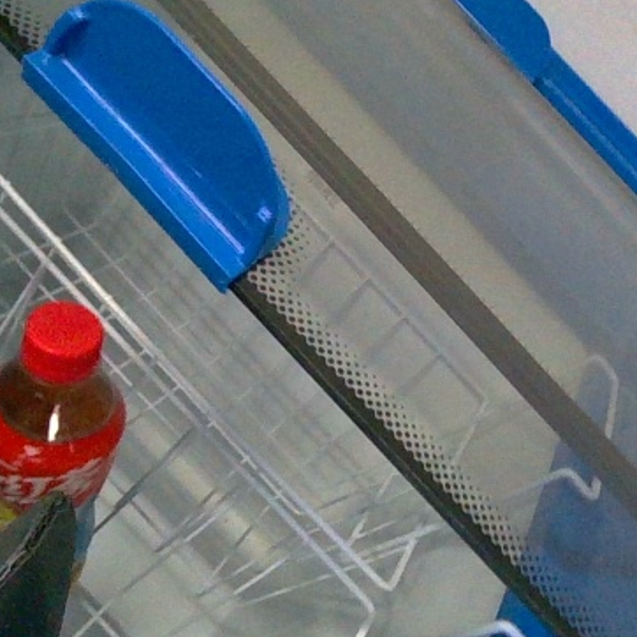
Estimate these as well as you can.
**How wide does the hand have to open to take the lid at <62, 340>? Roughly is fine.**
Approx. 3 cm.

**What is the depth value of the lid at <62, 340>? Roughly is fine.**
Approx. 26 cm.

